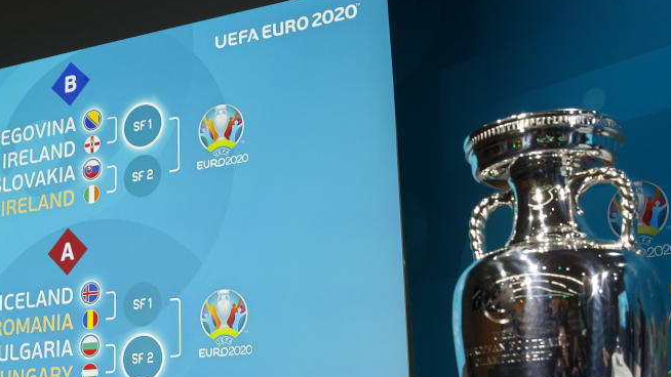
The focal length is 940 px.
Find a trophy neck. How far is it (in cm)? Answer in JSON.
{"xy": [544, 199], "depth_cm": 118.0}
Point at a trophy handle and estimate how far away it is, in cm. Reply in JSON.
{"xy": [624, 200], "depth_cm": 115.4}
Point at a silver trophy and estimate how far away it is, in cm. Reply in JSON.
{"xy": [560, 360], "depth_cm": 106.2}
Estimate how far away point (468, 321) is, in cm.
112.9
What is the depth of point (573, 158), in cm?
117.5
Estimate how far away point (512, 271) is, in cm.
109.6
